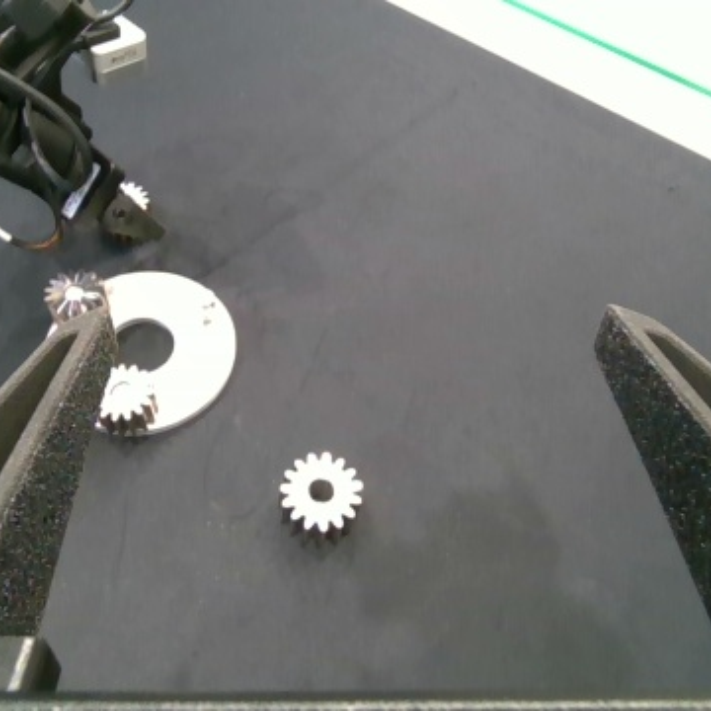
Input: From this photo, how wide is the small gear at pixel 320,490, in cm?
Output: 4.5cm
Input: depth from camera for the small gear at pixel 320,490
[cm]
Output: 41.2cm
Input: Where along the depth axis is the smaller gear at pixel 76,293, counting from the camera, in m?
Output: 0.473m
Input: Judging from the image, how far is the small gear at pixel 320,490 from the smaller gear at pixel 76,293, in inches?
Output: 9.1in
